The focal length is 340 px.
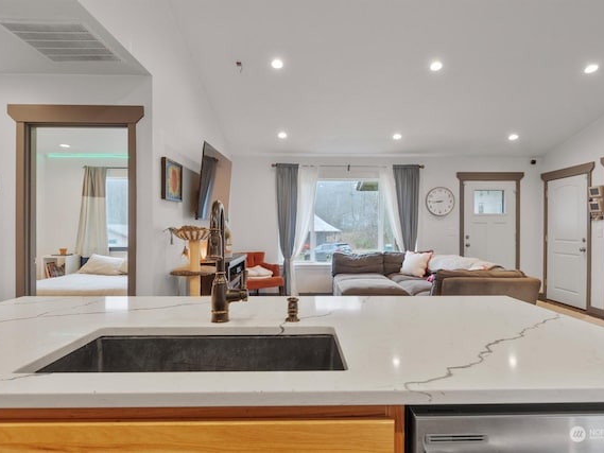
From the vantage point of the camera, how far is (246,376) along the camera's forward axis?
0.70 m

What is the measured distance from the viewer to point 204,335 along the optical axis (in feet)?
3.42

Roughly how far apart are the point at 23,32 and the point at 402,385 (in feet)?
8.93

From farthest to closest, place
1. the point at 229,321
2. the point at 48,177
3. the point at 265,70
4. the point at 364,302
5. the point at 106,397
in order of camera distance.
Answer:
the point at 48,177 > the point at 265,70 > the point at 364,302 > the point at 229,321 > the point at 106,397

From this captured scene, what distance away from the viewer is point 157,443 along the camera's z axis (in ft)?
2.14

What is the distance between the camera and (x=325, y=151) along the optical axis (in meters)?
5.38

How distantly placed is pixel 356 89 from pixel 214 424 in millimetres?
3869

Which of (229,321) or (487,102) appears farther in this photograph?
(487,102)

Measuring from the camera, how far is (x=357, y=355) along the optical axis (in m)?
0.80

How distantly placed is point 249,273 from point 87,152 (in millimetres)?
3008

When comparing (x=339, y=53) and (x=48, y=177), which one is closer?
(x=339, y=53)

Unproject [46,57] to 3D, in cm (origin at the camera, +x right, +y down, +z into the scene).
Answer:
(-173, -114, 235)

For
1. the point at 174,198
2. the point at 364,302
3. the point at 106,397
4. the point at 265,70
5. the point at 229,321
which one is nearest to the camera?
the point at 106,397

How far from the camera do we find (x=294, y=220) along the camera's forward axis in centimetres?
546

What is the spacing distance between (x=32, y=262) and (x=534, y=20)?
4.61 meters

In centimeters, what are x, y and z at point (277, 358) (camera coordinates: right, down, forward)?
(-7, 40, 105)

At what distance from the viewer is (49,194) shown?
521 cm

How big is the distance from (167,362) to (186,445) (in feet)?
1.47

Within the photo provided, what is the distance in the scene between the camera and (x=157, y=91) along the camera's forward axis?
8.77ft

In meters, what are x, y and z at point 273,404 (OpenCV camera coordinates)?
(-0.05, 0.33, 0.64)

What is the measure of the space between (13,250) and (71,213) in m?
3.03

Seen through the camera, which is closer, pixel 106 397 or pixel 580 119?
pixel 106 397

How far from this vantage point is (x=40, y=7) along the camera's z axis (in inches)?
71.6
